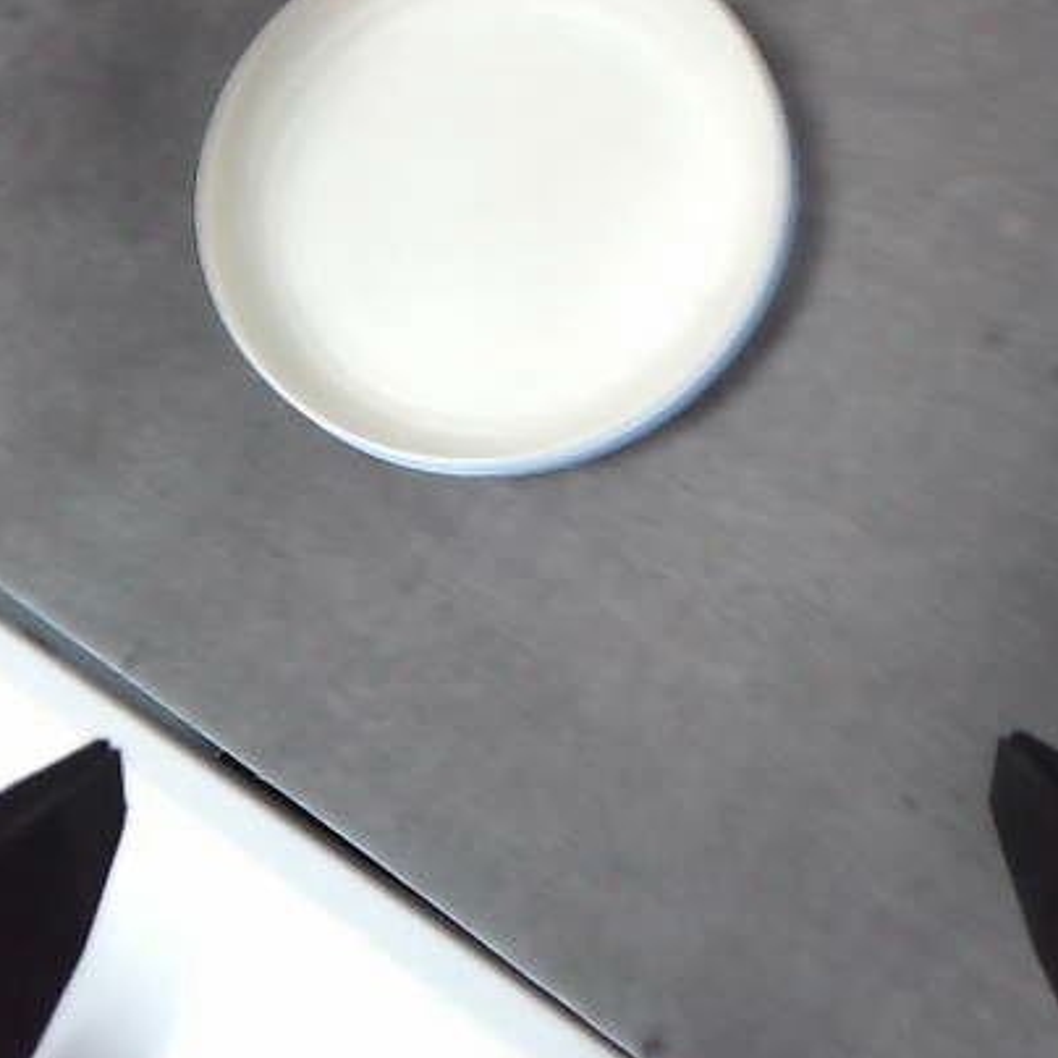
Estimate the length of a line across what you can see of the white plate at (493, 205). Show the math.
True span: about 21.3 cm
Edge pixels: (197, 195), (792, 195)
Span in the image = 792 - 197 = 595 px
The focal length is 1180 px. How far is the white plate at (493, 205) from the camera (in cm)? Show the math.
Distance from the camera = focal length * true span / span in the image = 1180 * 21.3 / 595 = 42.2 cm
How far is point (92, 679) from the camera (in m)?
0.42
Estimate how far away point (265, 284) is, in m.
0.43
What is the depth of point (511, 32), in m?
0.44
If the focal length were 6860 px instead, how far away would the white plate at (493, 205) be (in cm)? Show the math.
Distance from the camera = focal length * true span / span in the image = 6860 * 21.3 / 595 = 245.6 cm
